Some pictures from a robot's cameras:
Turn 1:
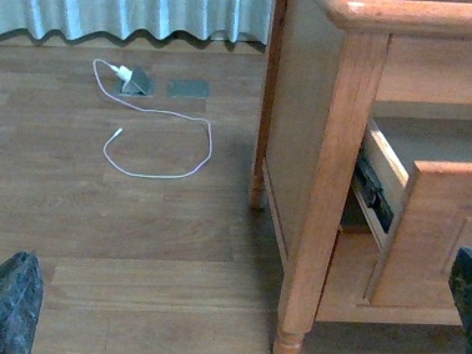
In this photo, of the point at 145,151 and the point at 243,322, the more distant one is the point at 145,151.
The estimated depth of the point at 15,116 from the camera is 48 inches.
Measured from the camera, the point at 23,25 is 64 inches away.
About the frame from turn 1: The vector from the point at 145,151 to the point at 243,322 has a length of 21 inches.
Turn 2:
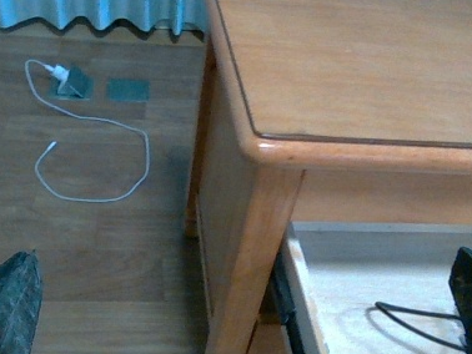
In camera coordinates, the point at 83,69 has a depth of 57 inches.
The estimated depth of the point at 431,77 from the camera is 19 inches.
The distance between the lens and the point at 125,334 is 31 inches.
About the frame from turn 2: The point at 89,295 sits 33 inches from the camera.
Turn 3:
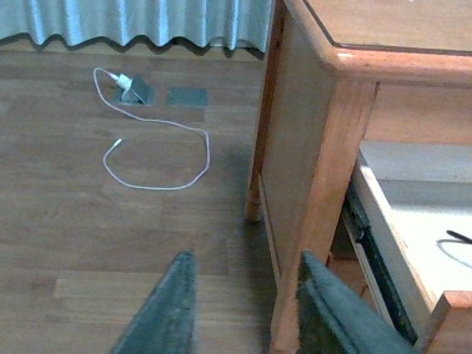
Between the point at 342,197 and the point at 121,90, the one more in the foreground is the point at 342,197.
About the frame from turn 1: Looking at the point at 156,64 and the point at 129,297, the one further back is the point at 156,64.
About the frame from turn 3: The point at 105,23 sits 66 inches from the camera.
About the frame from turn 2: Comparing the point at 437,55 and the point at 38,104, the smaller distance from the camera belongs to the point at 437,55.
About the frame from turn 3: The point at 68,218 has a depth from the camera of 38 inches.
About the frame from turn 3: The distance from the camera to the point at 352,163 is 19 inches.
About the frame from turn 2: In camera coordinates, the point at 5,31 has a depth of 61 inches.
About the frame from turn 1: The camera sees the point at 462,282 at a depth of 4 inches.
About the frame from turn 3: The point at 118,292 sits 33 inches from the camera.
